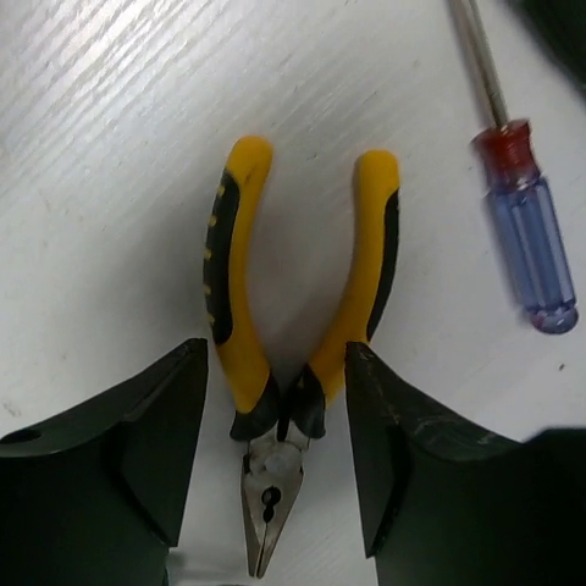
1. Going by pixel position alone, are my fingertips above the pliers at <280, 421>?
yes
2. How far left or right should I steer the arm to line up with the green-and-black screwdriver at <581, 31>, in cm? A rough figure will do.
right 8 centimetres
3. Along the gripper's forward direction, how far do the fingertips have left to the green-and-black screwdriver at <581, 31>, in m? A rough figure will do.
0.06 metres
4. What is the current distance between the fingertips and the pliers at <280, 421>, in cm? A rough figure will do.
3 centimetres
